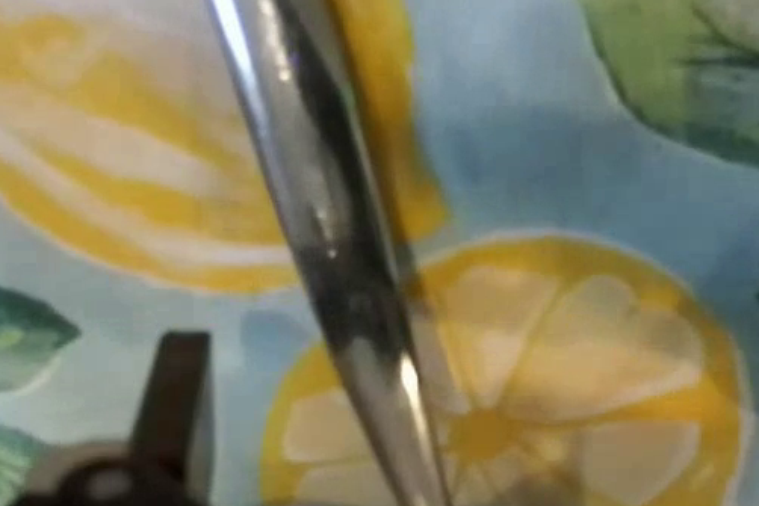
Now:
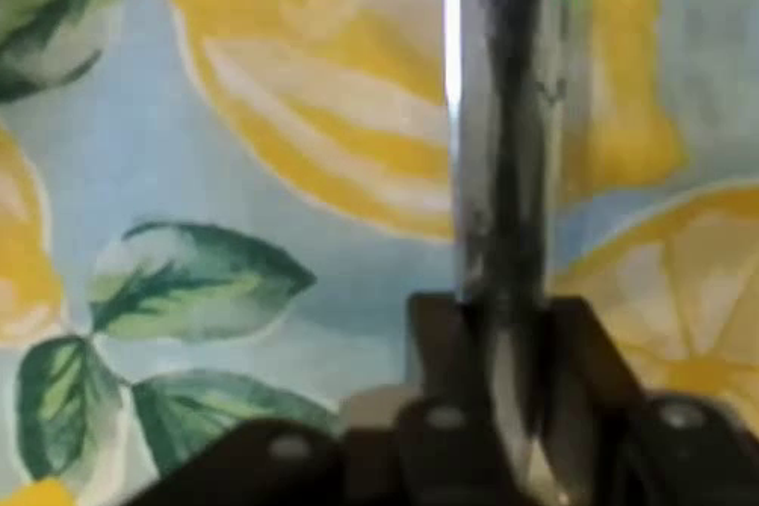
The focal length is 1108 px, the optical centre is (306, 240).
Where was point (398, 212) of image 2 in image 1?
[164, 263]
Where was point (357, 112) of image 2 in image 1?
[110, 161]
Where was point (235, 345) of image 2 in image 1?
[3, 398]
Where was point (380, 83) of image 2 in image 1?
[130, 130]
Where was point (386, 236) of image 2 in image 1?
[153, 287]
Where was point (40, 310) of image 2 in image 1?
out of view
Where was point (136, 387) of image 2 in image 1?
out of view
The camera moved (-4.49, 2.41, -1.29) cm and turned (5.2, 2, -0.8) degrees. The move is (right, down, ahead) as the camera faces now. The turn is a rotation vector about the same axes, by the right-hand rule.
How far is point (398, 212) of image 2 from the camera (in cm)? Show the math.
Same point in image 1: (164, 263)
Lens distortion: small
With the camera's turn undone = (164, 263) rotated by (-5.2, -2, 0.8) degrees = (122, 362)
Disparity in x = 122 - 398 = -276 px
Pixels from centre = 122 - 306 = -184 px
Depth = (focal length * move right - pixels from centre * move ahead) / disparity = (1108 * (-4.49) - (-184) * (-1.29)) / (-276) = (-4974.92 - 237.36) / (-276) = -5212.28 / (-276) = 18.9 cm
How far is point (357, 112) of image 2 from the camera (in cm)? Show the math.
Same point in image 1: (110, 161)
Lens distortion: small
With the camera's turn undone = (110, 161) rotated by (-5.2, -2, 0.8) degrees = (71, 258)
Disparity in x = 71 - 357 = -286 px
Pixels from centre = 71 - 306 = -235 px
Depth = (focal length * move right - pixels from centre * move ahead) / disparity = (1108 * (-4.49) - (-235) * (-1.29)) / (-286) = (-4974.92 - 303.15) / (-286) = -5278.07 / (-286) = 18.5 cm
